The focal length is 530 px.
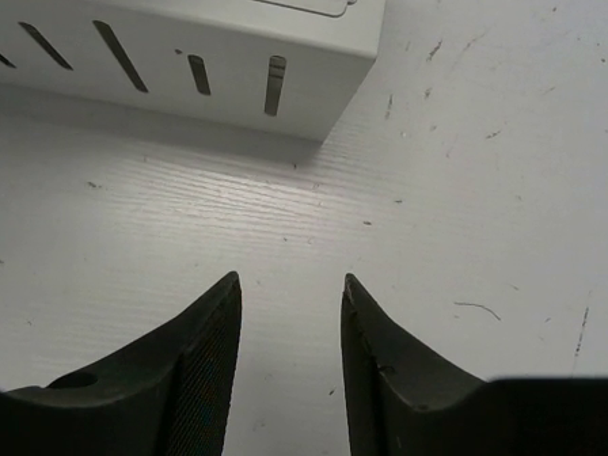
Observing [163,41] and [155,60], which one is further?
[155,60]

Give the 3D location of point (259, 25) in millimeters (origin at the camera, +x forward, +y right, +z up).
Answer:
(169, -14, 65)

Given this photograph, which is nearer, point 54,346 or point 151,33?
point 151,33

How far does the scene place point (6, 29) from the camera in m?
0.202

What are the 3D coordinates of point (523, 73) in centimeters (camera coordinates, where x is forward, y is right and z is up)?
(31.6, 13.2, 9.3)

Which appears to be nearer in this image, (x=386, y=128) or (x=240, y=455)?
(x=240, y=455)

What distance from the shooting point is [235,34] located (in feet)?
0.570

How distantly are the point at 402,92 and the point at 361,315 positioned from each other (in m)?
0.223

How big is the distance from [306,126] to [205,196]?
0.221ft

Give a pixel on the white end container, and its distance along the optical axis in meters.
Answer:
(148, 44), 0.195 meters

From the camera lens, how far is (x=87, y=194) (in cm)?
28.5

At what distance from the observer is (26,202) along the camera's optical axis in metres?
0.282

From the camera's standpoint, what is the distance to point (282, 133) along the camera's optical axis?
0.296 m

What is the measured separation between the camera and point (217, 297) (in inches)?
4.93

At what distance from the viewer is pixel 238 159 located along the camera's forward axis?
0.295m

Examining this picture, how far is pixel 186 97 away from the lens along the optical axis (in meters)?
0.254

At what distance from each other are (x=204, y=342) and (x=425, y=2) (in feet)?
0.923

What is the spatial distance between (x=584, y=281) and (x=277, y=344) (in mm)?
185
